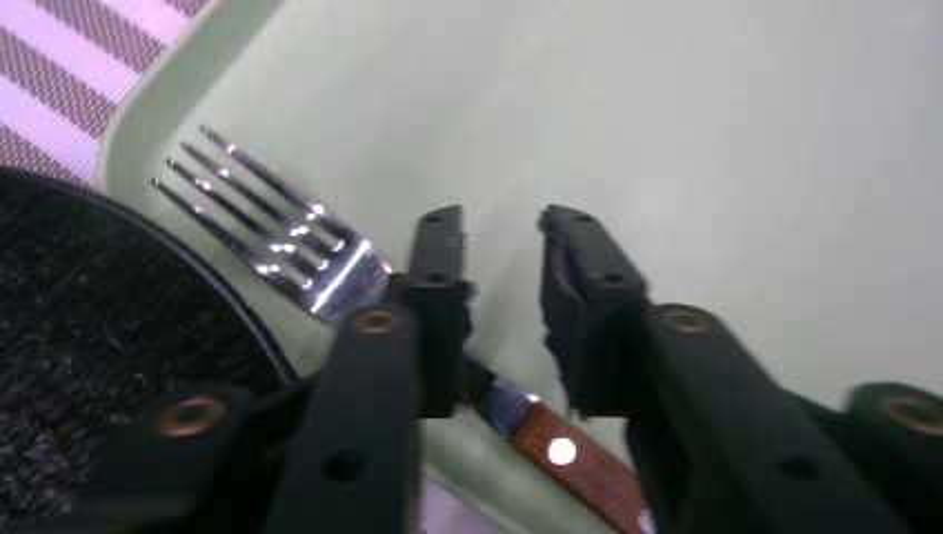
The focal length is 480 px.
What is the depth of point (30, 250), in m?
0.112
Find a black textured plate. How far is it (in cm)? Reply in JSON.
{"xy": [125, 323], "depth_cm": 11.2}
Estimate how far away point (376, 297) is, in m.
0.128
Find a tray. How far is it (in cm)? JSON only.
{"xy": [732, 127], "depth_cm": 14.2}
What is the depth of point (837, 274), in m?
0.135
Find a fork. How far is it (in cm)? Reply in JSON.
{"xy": [323, 263], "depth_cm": 12.9}
